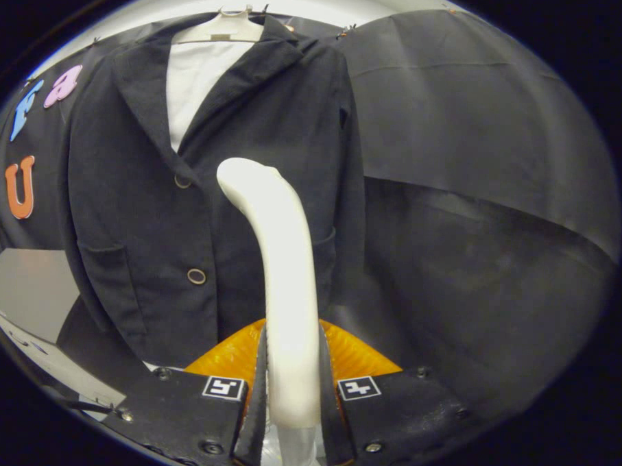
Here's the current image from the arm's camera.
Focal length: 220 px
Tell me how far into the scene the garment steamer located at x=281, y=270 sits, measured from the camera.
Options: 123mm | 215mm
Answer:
123mm
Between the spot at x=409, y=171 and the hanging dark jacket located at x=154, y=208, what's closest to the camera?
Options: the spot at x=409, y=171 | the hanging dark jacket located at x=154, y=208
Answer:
the hanging dark jacket located at x=154, y=208
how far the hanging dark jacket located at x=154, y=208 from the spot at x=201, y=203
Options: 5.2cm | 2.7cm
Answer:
5.2cm
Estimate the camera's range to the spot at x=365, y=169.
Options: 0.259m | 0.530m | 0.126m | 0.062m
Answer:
0.530m
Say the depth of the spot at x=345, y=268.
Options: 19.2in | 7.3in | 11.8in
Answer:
11.8in
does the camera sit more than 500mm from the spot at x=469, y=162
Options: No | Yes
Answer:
No
